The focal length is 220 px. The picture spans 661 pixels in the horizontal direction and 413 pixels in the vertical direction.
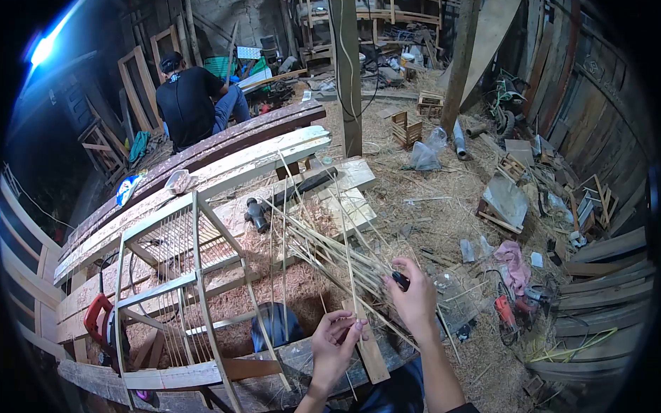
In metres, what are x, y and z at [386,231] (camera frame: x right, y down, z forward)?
(0.287, 0.129, 1.092)

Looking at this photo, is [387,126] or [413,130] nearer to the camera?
[413,130]

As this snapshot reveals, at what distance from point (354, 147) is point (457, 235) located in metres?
0.783

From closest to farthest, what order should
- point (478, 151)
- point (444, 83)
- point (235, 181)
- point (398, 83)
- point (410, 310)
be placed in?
1. point (410, 310)
2. point (235, 181)
3. point (478, 151)
4. point (444, 83)
5. point (398, 83)

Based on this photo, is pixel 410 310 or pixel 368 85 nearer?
pixel 410 310

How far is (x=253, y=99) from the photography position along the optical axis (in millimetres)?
2163

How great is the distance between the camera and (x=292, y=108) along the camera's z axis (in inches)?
34.12

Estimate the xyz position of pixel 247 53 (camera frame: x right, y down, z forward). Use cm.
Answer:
(-111.7, -207.1, 223.2)

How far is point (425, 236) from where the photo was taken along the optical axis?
1057mm

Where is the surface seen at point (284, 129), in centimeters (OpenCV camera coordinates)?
(-19.3, -32.4, 85.4)

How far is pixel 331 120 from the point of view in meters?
1.829

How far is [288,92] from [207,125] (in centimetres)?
106.5

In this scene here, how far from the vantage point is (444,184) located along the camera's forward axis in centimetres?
128.4

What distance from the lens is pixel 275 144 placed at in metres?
0.726

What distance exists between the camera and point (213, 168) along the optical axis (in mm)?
696

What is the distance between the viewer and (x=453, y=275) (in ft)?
1.356

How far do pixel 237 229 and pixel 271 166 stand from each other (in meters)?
0.256

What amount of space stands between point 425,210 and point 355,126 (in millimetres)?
625

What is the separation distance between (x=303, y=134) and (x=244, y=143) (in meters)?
0.257

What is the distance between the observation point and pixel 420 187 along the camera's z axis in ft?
4.209

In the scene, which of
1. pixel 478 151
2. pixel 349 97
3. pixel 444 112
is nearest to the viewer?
pixel 349 97

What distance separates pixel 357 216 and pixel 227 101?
145.1 cm
